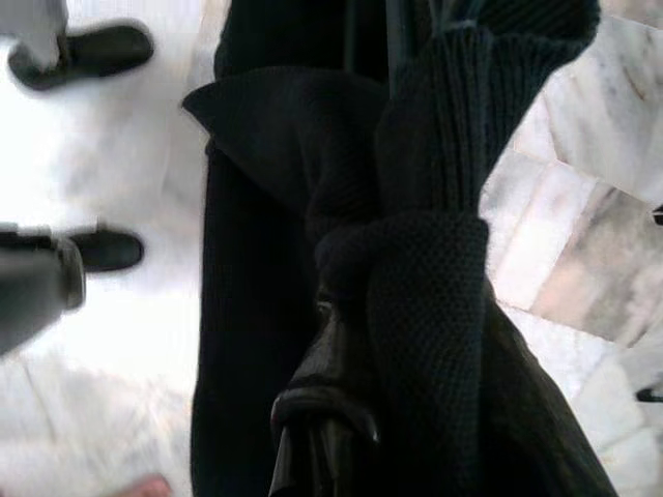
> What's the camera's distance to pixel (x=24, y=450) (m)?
0.648 meters.
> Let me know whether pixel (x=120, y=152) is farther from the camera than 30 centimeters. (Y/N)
Y.
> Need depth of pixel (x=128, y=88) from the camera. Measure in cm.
63.6 centimeters.
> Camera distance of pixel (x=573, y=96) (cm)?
85.6 centimeters.
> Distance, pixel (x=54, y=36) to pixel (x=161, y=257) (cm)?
33.0 centimeters.
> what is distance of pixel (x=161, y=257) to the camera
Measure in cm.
67.1 centimeters.
